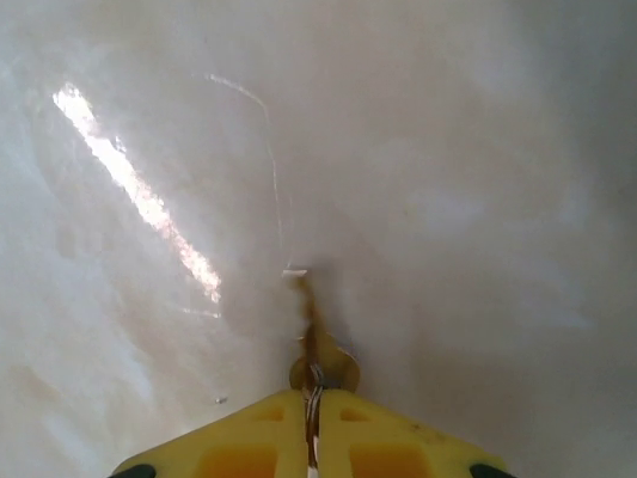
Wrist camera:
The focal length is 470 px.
Query: So how far is point (461, 10) from point (334, 446)? Report lengths in cm.
Result: 7.2
Query: What depth would a depth sensor at the camera report for point (24, 59)? Report lengths in cm.
Result: 8.3
Query: How far from the camera would you say point (215, 80) is? Report lengths in cm.
Result: 8.2
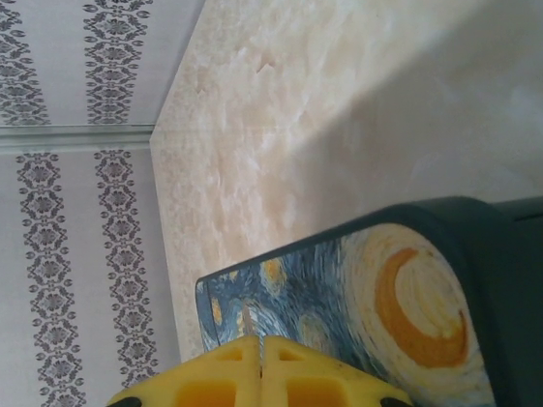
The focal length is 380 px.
Query: So how far is point (468, 50) from point (193, 286)? Report lengths in cm.
Result: 47.3
Query: What depth would a depth sensor at the camera report for point (308, 72)? Report lengths in cm.
Result: 22.2
Query: How far from the camera would you say point (275, 218) is? Report lengths in cm.
Result: 27.8
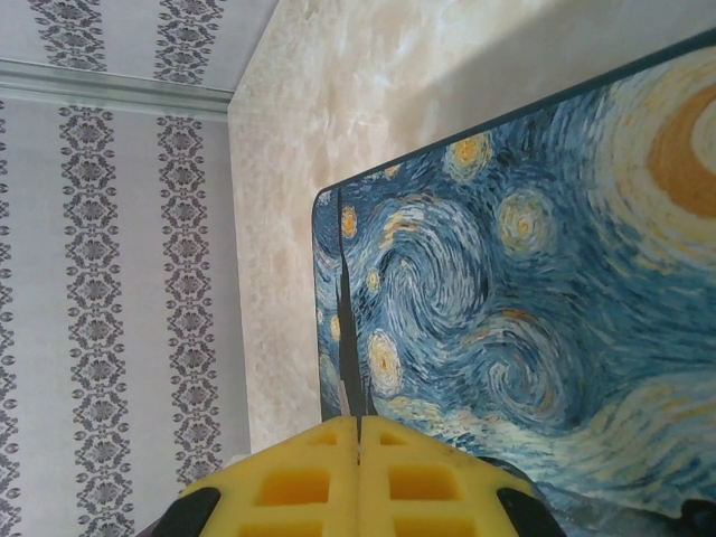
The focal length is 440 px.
Query: So how far is point (548, 48) from point (370, 312)? Report lengths in cm.
Result: 12.7
Query: What depth would a depth sensor at the camera report for point (548, 48)? Report lengths in cm.
Result: 17.4
Query: How far from the camera would you say point (148, 461) is? Report lengths in cm.
Result: 66.4
